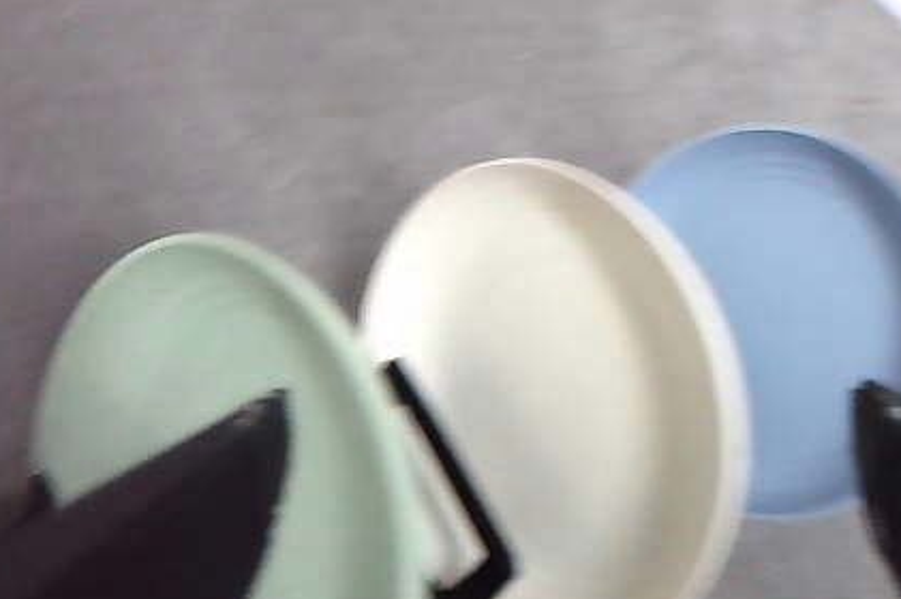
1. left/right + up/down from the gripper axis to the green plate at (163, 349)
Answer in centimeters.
The sideways and vertical offset from the gripper's axis to the green plate at (163, 349) is 15.4 cm left and 10.1 cm down.
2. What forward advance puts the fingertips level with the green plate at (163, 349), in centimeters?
21.0 cm ahead.
